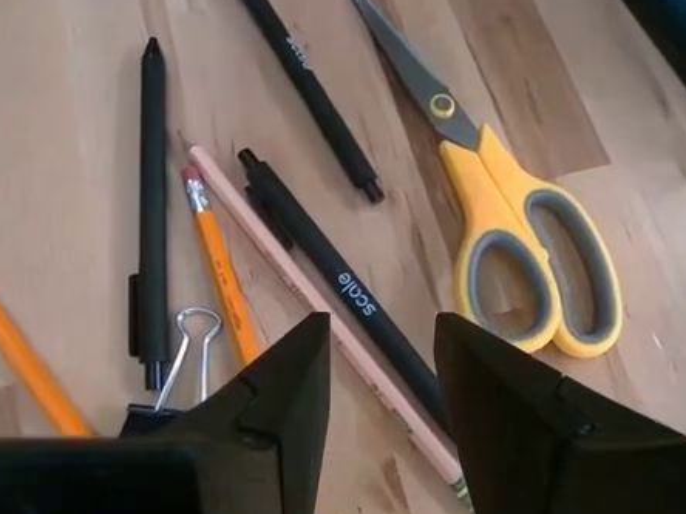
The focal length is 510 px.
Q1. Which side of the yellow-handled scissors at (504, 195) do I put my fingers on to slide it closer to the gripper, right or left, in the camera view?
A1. right

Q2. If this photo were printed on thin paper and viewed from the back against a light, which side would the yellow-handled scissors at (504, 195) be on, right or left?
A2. left

